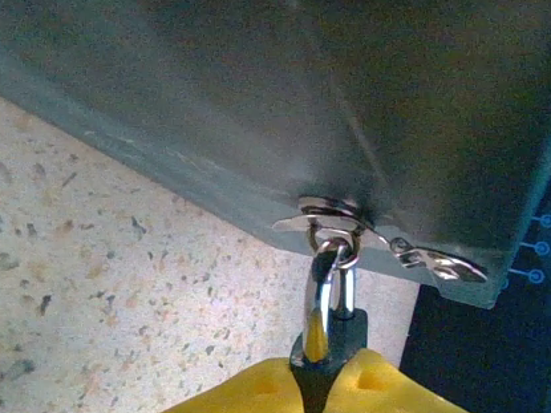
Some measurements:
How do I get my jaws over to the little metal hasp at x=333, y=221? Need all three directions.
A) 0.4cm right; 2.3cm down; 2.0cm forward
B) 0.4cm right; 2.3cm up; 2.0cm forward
B)
